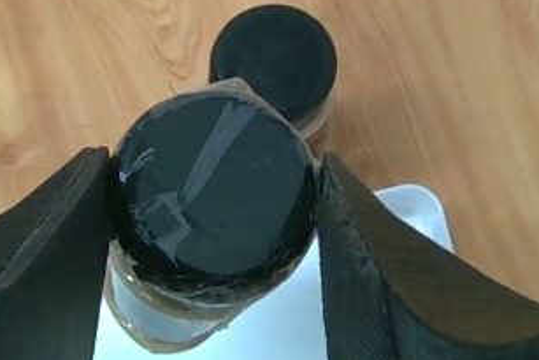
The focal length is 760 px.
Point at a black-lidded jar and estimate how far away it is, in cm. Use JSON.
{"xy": [213, 188], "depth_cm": 14.2}
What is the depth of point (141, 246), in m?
0.14
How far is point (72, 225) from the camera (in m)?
0.11
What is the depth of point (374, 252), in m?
0.09
